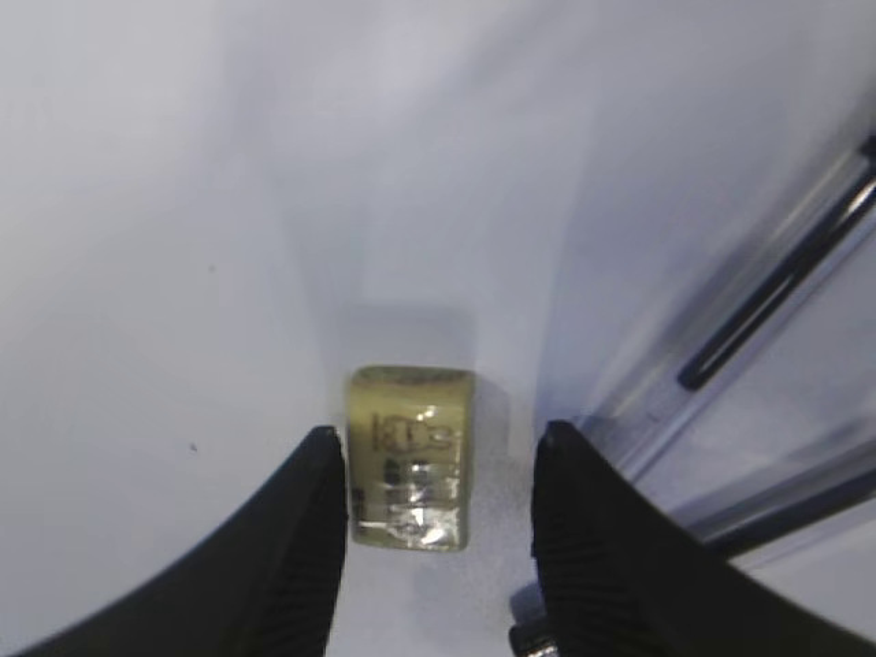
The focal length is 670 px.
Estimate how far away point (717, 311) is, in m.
0.114
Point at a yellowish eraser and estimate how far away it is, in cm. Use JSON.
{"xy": [408, 456], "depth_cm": 11.8}
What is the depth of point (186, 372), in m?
0.132
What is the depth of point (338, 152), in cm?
11.1
